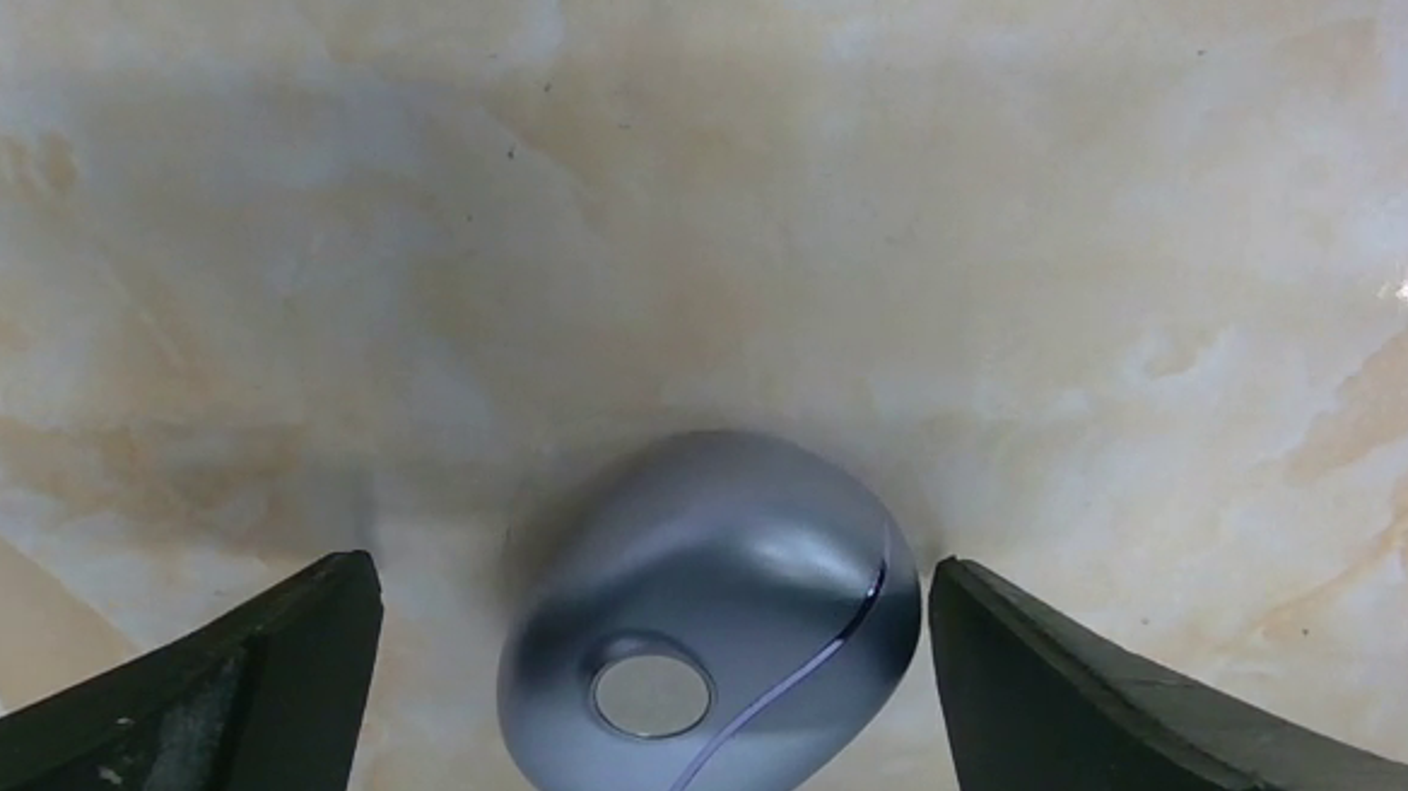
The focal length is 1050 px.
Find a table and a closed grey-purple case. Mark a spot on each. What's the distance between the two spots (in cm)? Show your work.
Table: pixel (1054, 116), depth ~ 12.0 cm
Closed grey-purple case: pixel (714, 630), depth ~ 13.0 cm
Gap across the image ~ 7.2 cm
Depth gap = 13.0 - 12.0 = 1.0 cm
Total distance = sqrt(gap across the image**2 + depth gap**2) = sqrt(7.2**2 + 1.0**2) = 7.3 cm
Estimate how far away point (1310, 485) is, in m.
0.147
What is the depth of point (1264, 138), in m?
0.121
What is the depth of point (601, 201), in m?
0.126
